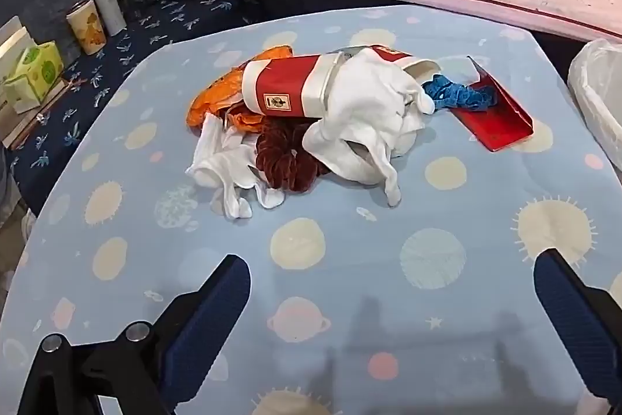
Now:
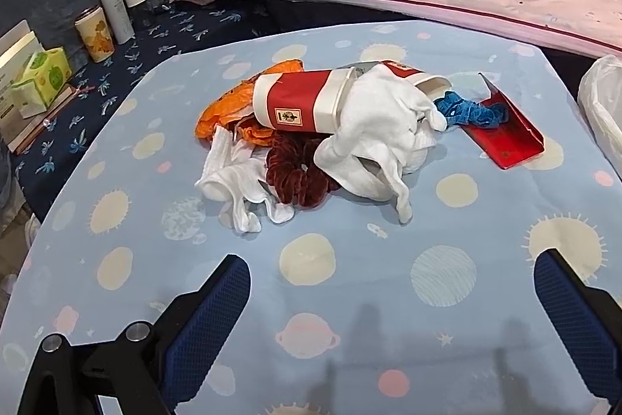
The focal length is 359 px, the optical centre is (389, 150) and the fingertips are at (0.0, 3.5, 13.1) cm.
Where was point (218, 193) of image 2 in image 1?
[209, 180]
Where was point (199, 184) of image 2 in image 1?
[190, 171]
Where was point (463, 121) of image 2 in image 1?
[452, 104]
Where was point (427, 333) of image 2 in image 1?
[416, 316]
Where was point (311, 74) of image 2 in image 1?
[299, 60]
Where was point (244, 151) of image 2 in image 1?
[235, 138]
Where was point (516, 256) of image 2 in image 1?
[505, 239]
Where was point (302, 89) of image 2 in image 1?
[291, 74]
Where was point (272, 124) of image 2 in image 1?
[261, 110]
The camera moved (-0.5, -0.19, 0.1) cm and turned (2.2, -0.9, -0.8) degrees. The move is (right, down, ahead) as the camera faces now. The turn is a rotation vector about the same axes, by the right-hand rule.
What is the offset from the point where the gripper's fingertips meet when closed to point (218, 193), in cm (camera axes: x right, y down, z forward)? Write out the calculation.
Match in image 1: (209, 180)
Lens distortion: too large to triangulate
Depth ≈ 25.6 cm
Right of the camera ≈ -13.4 cm
Down from the camera ≈ 3.4 cm
From the fingertips = (right, down, depth) − fingertips = (-13.4, 3.4, 25.6) − (0.0, 3.5, 13.1) = (-13.4, -0.1, 12.5) cm
Between the fingers? no
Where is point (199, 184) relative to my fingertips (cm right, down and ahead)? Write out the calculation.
Match in image 1: (190, 171)
Lens distortion: too large to triangulate
Depth ≈ 24.9 cm
Right of the camera ≈ -14.7 cm
Down from the camera ≈ 2.6 cm
From the fingertips = (right, down, depth) − fingertips = (-14.7, 2.6, 24.9) − (0.0, 3.5, 13.1) = (-14.7, -0.9, 11.8) cm
Between the fingers? no
